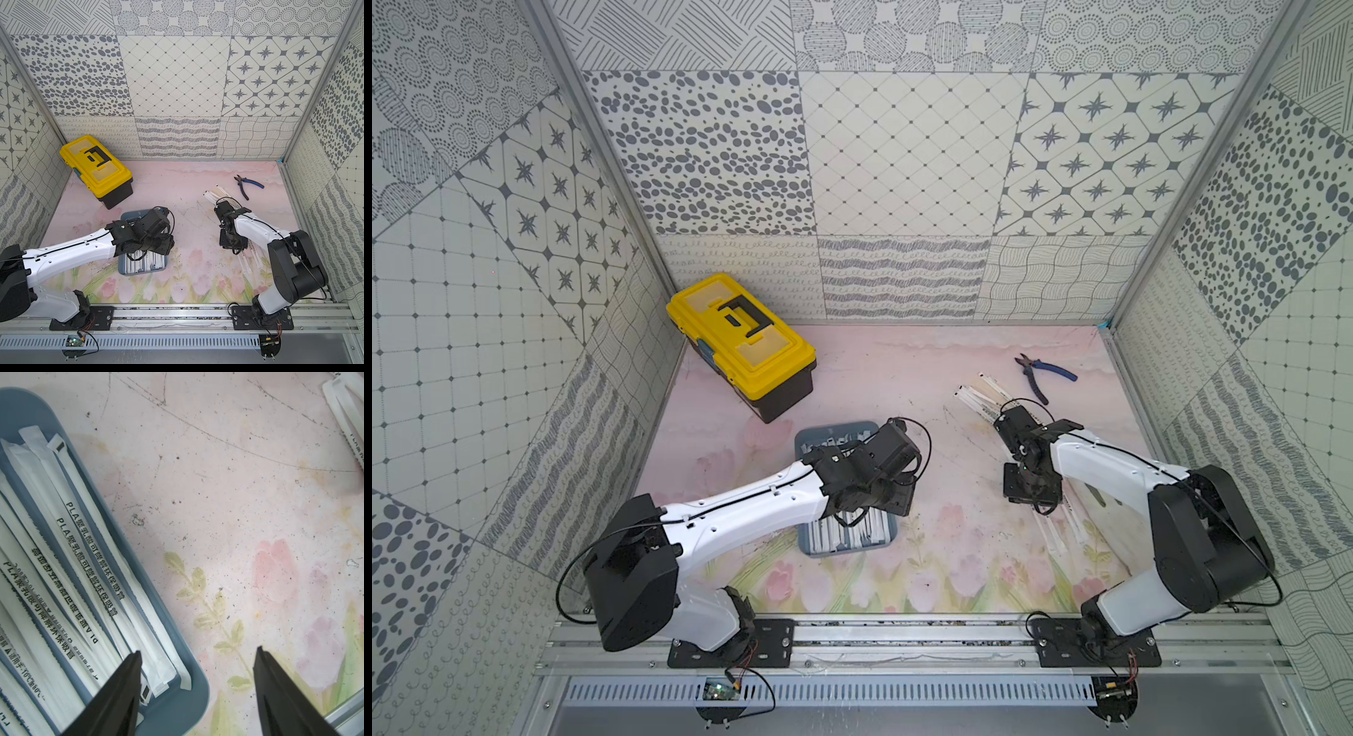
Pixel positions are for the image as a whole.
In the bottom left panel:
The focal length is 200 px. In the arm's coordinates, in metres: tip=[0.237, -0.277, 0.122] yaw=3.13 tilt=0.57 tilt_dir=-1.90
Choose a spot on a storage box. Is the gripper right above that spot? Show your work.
Storage box: at (5, 410)
Spot straight below the gripper: (178, 614)
Error right in the image: about -0.131 m
Error up in the image: about 0.150 m
Image right, in the arm's axes = (cos(yaw), sin(yaw)) = (cos(3.13), sin(3.13)) = (-1.000, 0.012)
Image up, in the arm's axes = (-sin(yaw), cos(yaw)) = (-0.012, -1.000)
Move = error right * image right + error up * image up = -0.131 * (-1.000, 0.012) + 0.150 * (-0.012, -1.000) = (0.129, -0.152) m
Target = tip + move = (0.237, -0.277) + (0.129, -0.152) = (0.366, -0.429) m
Length of the move = sqrt(0.129^2 + (-0.152)^2) = 0.199 m
Lined up (within 0.02 m)? 0.199 >= 0.02, so no
